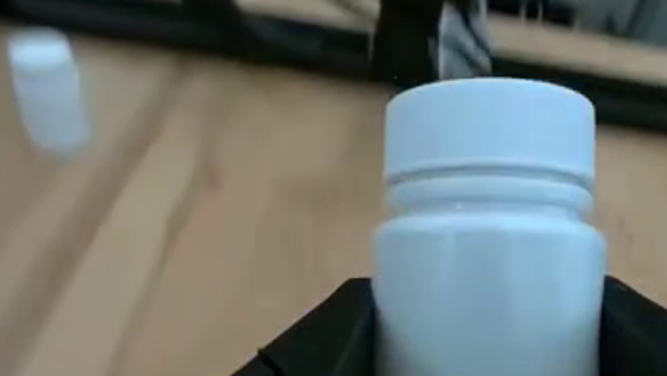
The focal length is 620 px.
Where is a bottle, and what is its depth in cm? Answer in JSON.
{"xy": [491, 252], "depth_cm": 8.4}
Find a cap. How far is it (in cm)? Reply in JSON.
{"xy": [470, 123], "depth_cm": 8.7}
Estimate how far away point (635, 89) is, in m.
0.59
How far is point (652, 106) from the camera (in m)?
0.58
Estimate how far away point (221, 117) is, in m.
0.48
